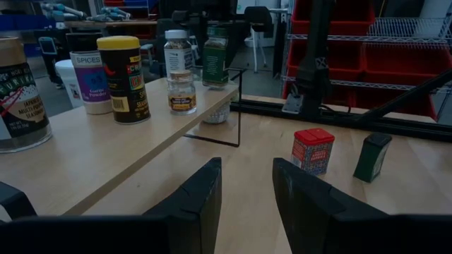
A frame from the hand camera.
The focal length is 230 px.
From the image, estimate how long the jar at pixel (x=181, y=85) really is. Answer in meters. No need to be exact.

0.06m

Estimate the camera's range to the tan lid at pixel (x=11, y=46). Answer in meters. No need to be exact.

0.22m

For a 0.085m opening, is the jar at pixel (x=181, y=85) narrow enough?

Yes

